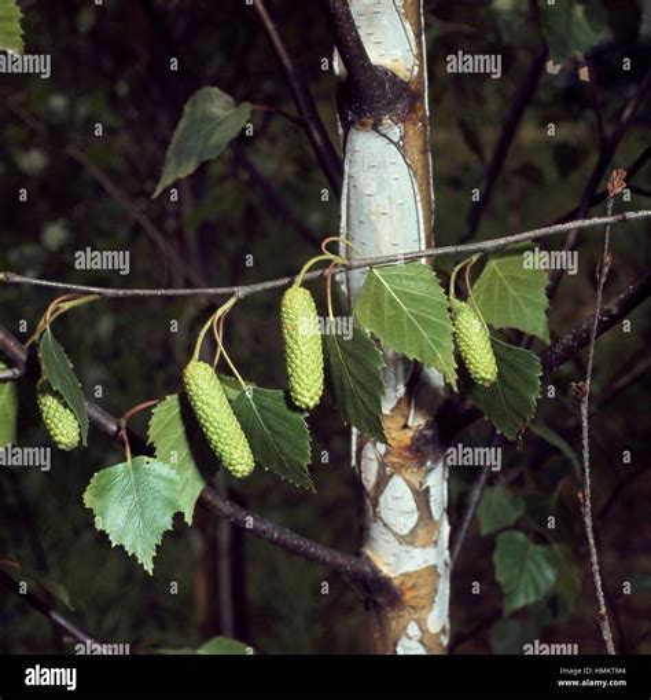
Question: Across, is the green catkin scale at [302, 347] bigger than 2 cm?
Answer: no

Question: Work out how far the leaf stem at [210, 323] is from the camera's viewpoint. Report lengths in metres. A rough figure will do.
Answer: 0.39 m

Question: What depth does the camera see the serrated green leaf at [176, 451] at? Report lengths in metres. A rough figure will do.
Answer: 0.41 m

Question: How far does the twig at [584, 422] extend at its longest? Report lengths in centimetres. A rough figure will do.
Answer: 11 cm

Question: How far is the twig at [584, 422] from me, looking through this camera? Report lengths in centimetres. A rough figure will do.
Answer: 38 cm

